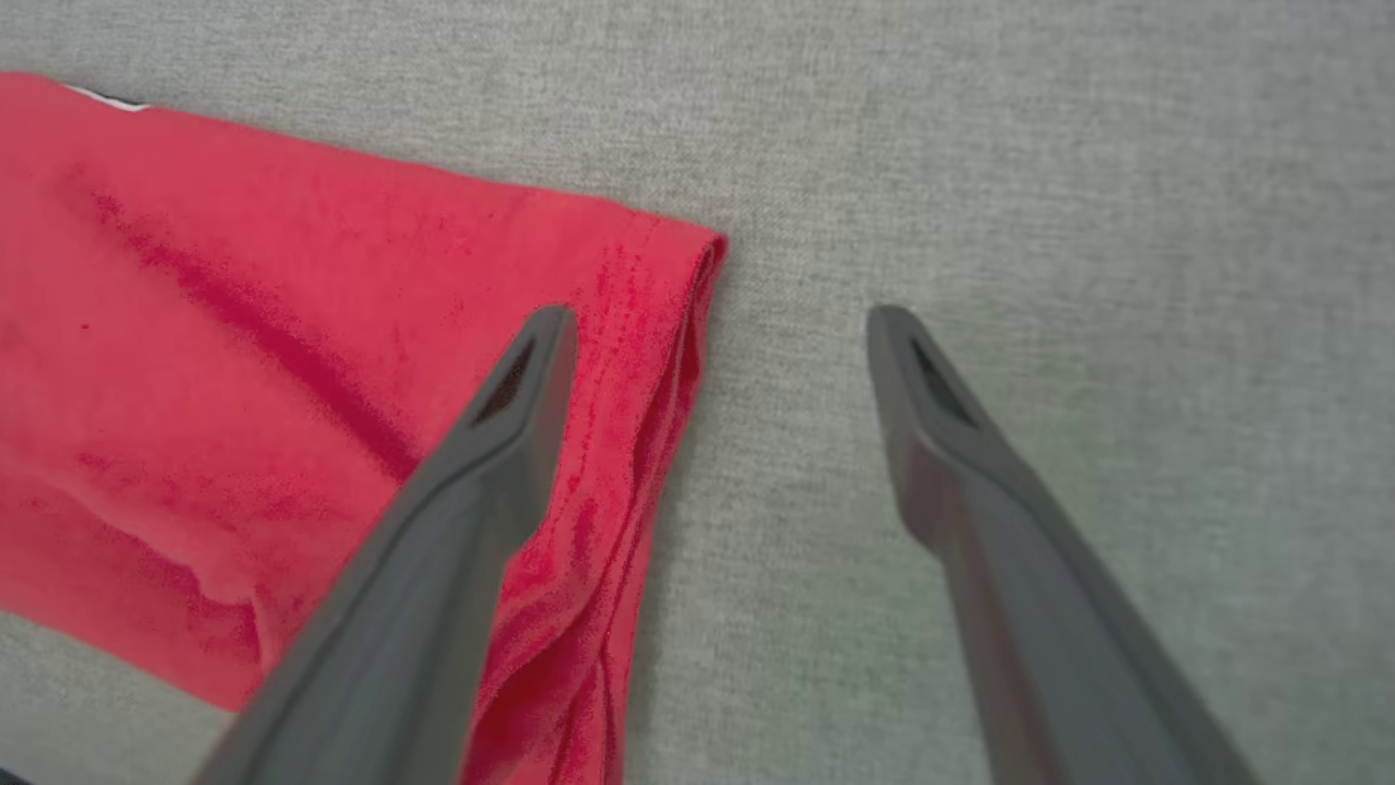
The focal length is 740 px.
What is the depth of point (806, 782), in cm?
13.9
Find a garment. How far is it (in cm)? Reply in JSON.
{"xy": [137, 320], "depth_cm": 17.3}
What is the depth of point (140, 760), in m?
0.175
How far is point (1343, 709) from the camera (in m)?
0.121
